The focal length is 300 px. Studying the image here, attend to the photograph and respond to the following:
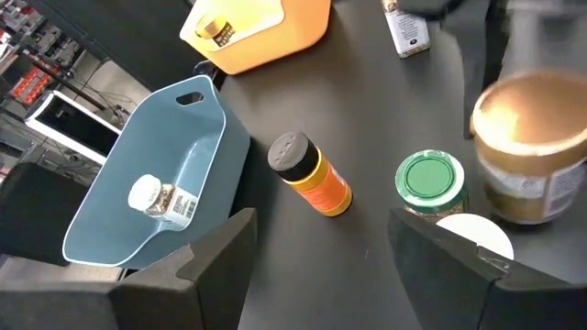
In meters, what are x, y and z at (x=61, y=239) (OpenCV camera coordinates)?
(-1.784, 0.548, 2.237)

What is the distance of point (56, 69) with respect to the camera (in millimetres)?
3213

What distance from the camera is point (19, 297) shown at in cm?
3.5

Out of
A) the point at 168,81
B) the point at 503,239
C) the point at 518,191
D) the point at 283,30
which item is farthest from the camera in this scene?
the point at 168,81

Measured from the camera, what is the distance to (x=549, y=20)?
1.097 ft

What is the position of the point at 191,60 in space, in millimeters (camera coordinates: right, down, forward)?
(-642, -660, 1810)

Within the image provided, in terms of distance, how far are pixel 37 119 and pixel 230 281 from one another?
1.39 m

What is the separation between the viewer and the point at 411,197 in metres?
0.20

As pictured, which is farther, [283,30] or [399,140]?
[283,30]

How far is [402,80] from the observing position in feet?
1.31

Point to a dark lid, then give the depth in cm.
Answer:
(309, 172), 27.9 cm

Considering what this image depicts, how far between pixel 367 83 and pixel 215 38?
31.8cm

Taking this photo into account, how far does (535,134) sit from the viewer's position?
159 millimetres

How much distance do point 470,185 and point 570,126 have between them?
0.473 ft

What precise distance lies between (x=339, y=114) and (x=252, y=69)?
0.878 ft

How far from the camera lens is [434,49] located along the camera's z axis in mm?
398

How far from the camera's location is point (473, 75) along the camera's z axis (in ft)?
0.62

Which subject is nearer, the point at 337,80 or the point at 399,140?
the point at 399,140
